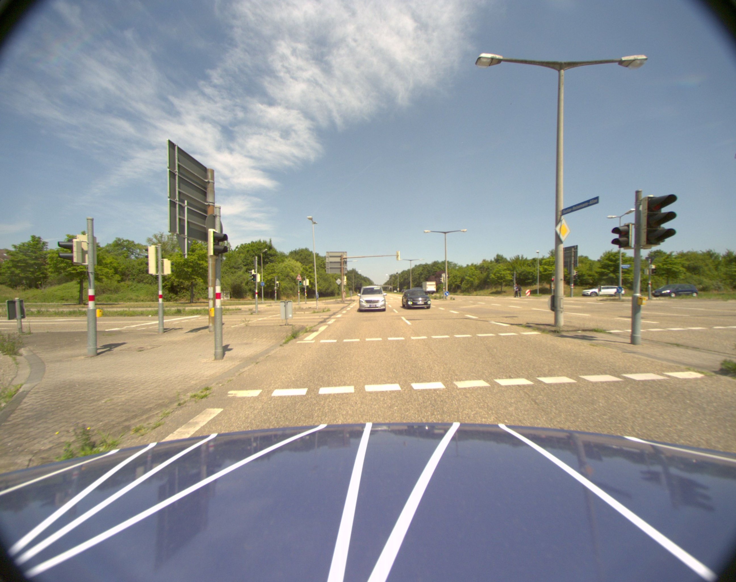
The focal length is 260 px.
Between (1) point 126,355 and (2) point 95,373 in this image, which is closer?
(2) point 95,373

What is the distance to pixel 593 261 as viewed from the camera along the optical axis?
53.5 metres

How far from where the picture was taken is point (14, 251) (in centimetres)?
4063

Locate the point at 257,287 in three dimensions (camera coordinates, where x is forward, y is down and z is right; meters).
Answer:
(45.01, -1.19, -19.49)

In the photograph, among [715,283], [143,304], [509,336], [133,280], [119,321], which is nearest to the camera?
[509,336]

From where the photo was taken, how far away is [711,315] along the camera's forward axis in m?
12.2

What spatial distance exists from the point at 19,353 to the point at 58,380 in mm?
4617

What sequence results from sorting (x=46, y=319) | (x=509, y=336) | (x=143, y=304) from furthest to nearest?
(x=143, y=304) > (x=46, y=319) > (x=509, y=336)

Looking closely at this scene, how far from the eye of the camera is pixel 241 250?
57.0 meters

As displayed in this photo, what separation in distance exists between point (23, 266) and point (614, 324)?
7198cm

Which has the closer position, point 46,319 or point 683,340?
point 683,340

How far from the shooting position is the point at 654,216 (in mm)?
5838

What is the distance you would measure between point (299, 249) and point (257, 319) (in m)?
64.5

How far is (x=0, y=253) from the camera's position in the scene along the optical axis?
42024 millimetres

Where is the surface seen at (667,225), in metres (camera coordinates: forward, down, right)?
(5.76, -1.52, 6.63)

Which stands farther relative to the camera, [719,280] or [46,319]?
[719,280]

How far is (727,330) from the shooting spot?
8598 mm

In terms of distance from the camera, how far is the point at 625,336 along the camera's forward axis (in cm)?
809

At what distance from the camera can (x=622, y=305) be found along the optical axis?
723 inches

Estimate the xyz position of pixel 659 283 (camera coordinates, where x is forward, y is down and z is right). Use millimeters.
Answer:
(47221, -1955, 53053)

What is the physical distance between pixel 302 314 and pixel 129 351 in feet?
36.2

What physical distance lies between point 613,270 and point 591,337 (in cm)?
5398

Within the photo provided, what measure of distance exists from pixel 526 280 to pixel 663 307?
43.0m
